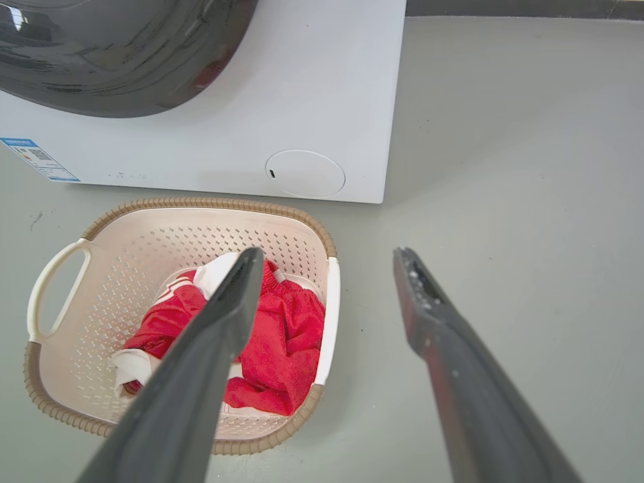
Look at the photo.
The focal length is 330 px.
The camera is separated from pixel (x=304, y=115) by 38cm.
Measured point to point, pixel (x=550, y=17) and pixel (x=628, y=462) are 91cm apart.
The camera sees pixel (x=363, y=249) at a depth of 51cm.
